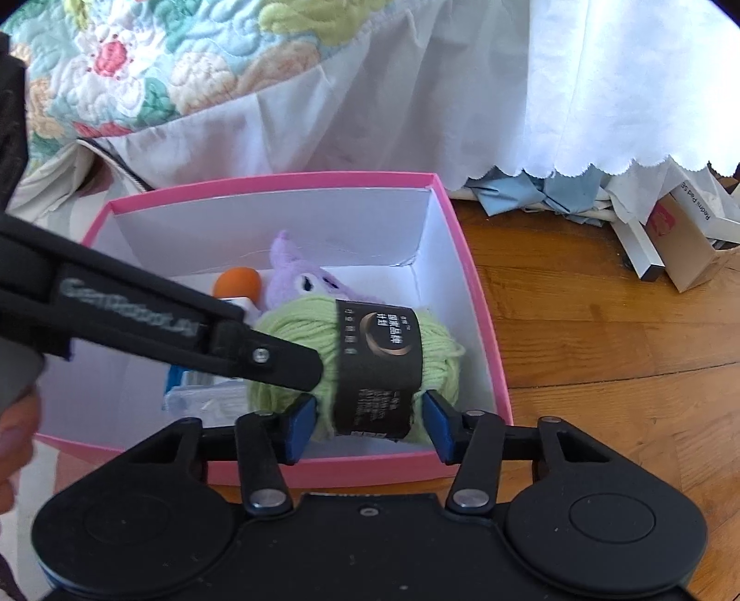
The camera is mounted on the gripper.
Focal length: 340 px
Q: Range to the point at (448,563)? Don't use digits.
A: forty-one millimetres
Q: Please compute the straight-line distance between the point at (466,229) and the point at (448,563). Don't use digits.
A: three hundred seventy-one millimetres
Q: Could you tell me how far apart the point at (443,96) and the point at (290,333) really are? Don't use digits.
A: two hundred sixty-one millimetres
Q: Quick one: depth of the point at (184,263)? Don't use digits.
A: two hundred ninety-six millimetres
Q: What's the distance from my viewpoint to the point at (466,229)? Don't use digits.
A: three hundred seventy millimetres
